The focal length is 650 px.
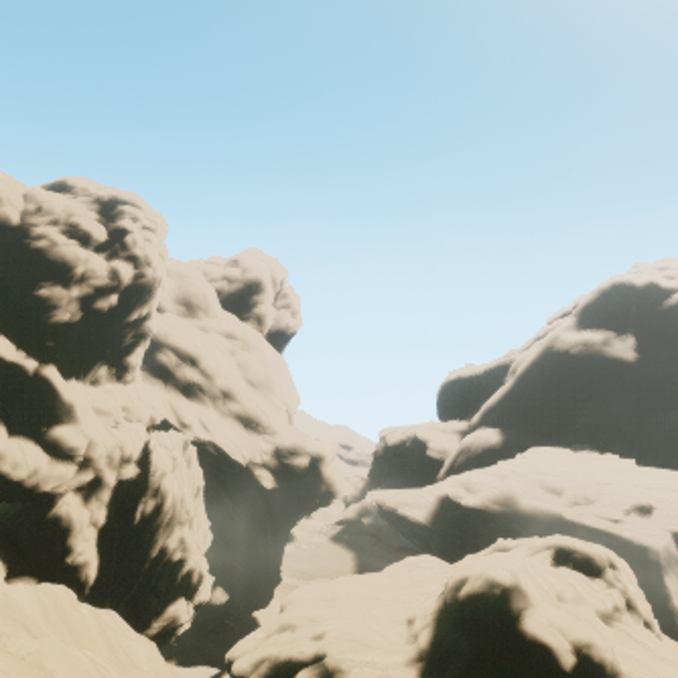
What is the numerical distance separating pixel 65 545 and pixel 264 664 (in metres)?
14.0

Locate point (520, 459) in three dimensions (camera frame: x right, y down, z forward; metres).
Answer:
(21.23, 14.21, 82.80)

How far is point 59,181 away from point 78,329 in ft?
59.3

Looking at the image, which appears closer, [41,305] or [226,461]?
[41,305]

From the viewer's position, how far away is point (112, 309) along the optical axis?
48164 millimetres

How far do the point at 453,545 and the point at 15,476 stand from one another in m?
53.3

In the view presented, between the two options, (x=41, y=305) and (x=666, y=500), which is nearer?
(x=41, y=305)

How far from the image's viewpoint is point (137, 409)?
4846 centimetres

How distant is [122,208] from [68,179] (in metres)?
7.90

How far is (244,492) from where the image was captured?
68.7m

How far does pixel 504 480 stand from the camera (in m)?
77.3

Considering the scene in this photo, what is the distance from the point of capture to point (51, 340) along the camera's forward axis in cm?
4387

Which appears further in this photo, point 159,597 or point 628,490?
point 628,490

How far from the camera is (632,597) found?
39.0 metres

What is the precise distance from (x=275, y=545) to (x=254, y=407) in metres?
14.7

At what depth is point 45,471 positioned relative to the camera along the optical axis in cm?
3975

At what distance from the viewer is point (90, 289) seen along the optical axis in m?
46.8

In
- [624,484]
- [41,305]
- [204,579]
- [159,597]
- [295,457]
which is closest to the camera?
[41,305]

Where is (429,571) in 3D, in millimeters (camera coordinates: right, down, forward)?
(6021, 16322, 48612)

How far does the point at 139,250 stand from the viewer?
168ft

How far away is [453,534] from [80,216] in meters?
52.6

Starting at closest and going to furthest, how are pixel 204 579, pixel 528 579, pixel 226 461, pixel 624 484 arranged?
pixel 528 579 < pixel 204 579 < pixel 226 461 < pixel 624 484

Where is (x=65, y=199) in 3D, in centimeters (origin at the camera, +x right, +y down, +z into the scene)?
(-2330, -1183, 5201)
